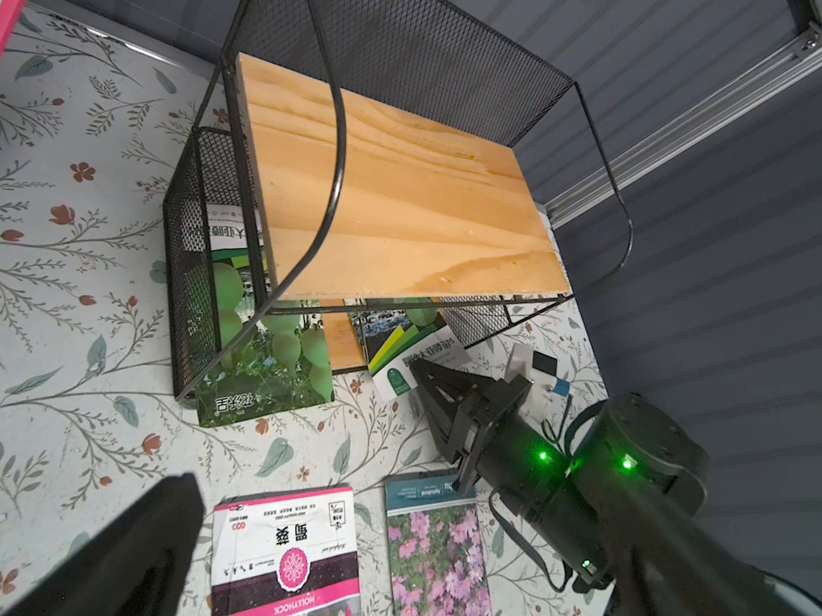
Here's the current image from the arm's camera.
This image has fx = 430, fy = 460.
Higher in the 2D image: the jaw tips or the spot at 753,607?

In the 2D image, the jaw tips appear higher than the spot at 753,607.

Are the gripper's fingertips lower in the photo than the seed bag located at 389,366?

Yes.

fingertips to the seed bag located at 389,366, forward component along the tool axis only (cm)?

That'd be 26.8 centimetres.

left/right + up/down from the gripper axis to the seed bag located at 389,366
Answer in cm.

Move the gripper 0.4 centimetres to the left and 19.6 centimetres down.

